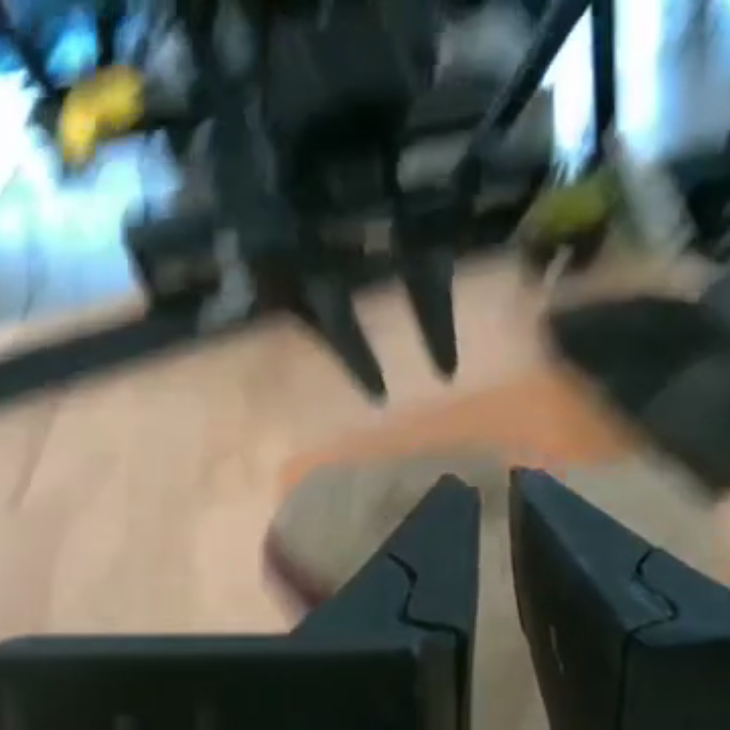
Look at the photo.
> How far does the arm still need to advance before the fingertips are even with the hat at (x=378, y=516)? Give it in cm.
16.3 cm
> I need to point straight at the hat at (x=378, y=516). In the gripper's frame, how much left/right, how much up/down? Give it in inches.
left by 1.3 in, down by 4.3 in
